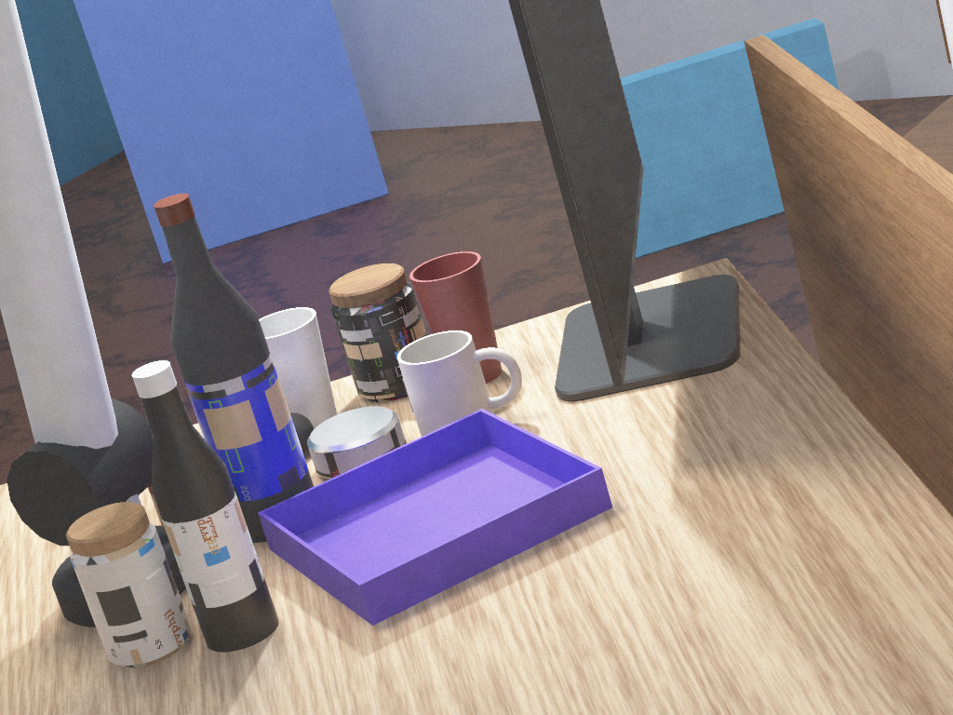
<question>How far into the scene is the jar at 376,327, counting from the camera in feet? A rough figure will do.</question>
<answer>7</answer>
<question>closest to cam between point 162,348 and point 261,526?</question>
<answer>point 261,526</answer>
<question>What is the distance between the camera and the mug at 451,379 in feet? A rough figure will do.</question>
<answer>7</answer>
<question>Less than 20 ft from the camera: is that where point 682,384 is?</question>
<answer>Yes.</answer>
